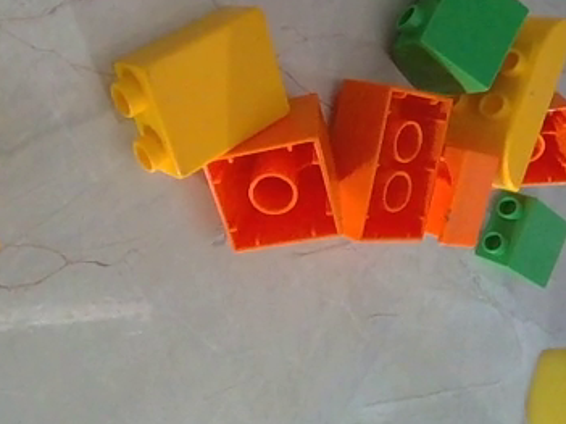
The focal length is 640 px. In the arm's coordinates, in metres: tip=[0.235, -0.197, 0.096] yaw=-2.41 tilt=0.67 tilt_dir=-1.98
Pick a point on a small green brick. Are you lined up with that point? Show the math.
Small green brick: at (521, 237)
Going straight down, the gripper lands at: (21, 241)
Offset right in the image ≈ 0.198 m
Offset up in the image ≈ -0.034 m
Image right, in the arm's axes = (cos(yaw), sin(yaw)) = (cos(-2.41), sin(-2.41)) = (-0.744, -0.668)
Image up, in the arm's axes = (-sin(yaw), cos(yaw)) = (0.668, -0.744)
Move = offset right * image right + offset up * image up = 0.198 * (-0.744, -0.668) + (-0.034) * (0.668, -0.744) = (-0.170, -0.107) m
Target = tip + move = (0.235, -0.197) + (-0.170, -0.107) = (0.065, -0.304) m
Length of the move = sqrt((-0.170)^2 + (-0.107)^2) = 0.201 m
Lined up (within 0.02 m)? 0.201 >= 0.02, so no
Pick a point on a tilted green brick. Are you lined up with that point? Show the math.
Tilted green brick: at (465, 29)
Going straight down, the gripper lands at: (21, 241)
Offset right in the image ≈ 0.133 m
Offset up in the image ≈ 0.050 m
Image right, in the arm's axes = (cos(yaw), sin(yaw)) = (cos(-2.41), sin(-2.41)) = (-0.744, -0.668)
Image up, in the arm's axes = (-sin(yaw), cos(yaw)) = (0.668, -0.744)
Move = offset right * image right + offset up * image up = 0.133 * (-0.744, -0.668) + 0.050 * (0.668, -0.744) = (-0.066, -0.126) m
Target = tip + move = (0.235, -0.197) + (-0.066, -0.126) = (0.169, -0.323) m
Length of the move = sqrt((-0.066)^2 + (-0.126)^2) = 0.142 m
Lined up (within 0.02 m)? 0.142 >= 0.02, so no
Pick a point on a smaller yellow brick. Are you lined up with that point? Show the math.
Smaller yellow brick: at (199, 86)
Going straight down, the gripper lands at: (21, 241)
Offset right in the image ≈ 0.041 m
Offset up in the image ≈ 0.037 m
Image right, in the arm's axes = (cos(yaw), sin(yaw)) = (cos(-2.41), sin(-2.41)) = (-0.744, -0.668)
Image up, in the arm's axes = (-sin(yaw), cos(yaw)) = (0.668, -0.744)
Move = offset right * image right + offset up * image up = 0.041 * (-0.744, -0.668) + 0.037 * (0.668, -0.744) = (-0.006, -0.055) m
Target = tip + move = (0.235, -0.197) + (-0.006, -0.055) = (0.229, -0.252) m
Length of the move = sqrt((-0.006)^2 + (-0.055)^2) = 0.055 m
Lined up (within 0.02 m)? 0.055 >= 0.02, so no
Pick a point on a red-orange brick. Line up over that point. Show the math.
Red-orange brick: at (271, 192)
Going straight down, the gripper lands at: (21, 241)
Offset right in the image ≈ 0.063 m
Offset up in the image ≈ 0.006 m
Image right, in the arm's axes = (cos(yaw), sin(yaw)) = (cos(-2.41), sin(-2.41)) = (-0.744, -0.668)
Image up, in the arm's axes = (-sin(yaw), cos(yaw)) = (0.668, -0.744)
Move = offset right * image right + offset up * image up = 0.063 * (-0.744, -0.668) + 0.006 * (0.668, -0.744) = (-0.043, -0.047) m
Target = tip + move = (0.235, -0.197) + (-0.043, -0.047) = (0.192, -0.244) m
Length of the move = sqrt((-0.043)^2 + (-0.047)^2) = 0.064 m
Lined up before the move (within 0.02 m)? 0.064 >= 0.02, so no
